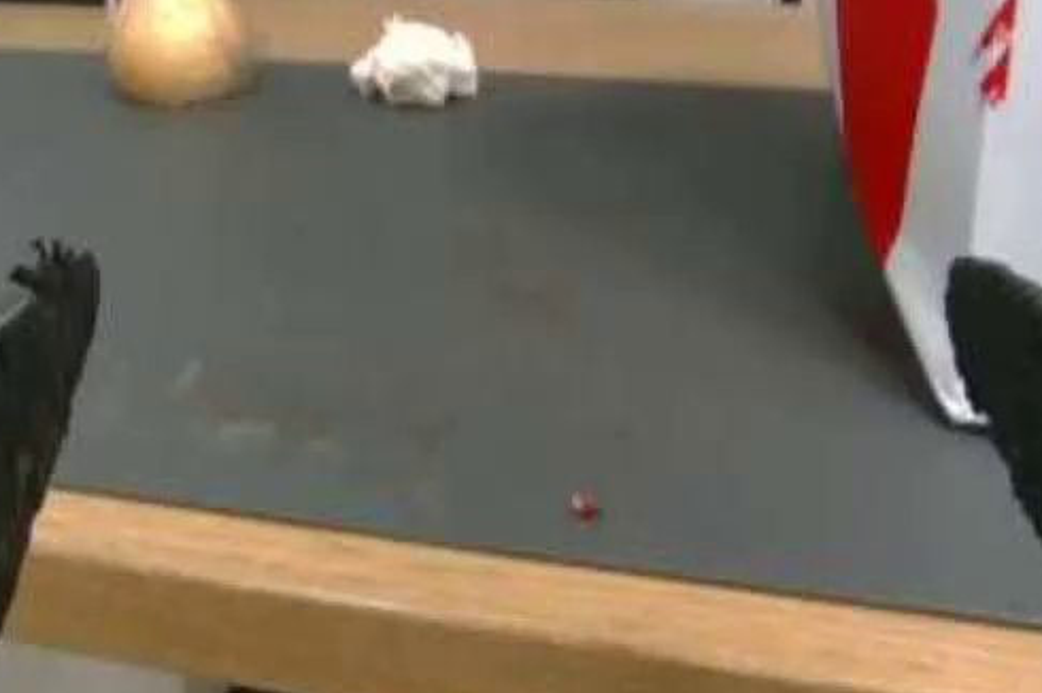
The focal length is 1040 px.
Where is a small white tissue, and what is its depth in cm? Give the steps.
Pixel: (419, 66)
Edges: (354, 61), (475, 61)
Apparent size = 475 - 354 = 121 px
Physical size ~ 6.9 cm
Depth = focal length * physical size / apparent size = 1040 * 6.9 / 121 = 59.3 cm
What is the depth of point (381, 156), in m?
0.499
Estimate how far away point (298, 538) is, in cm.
25.8
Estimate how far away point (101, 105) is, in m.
0.571
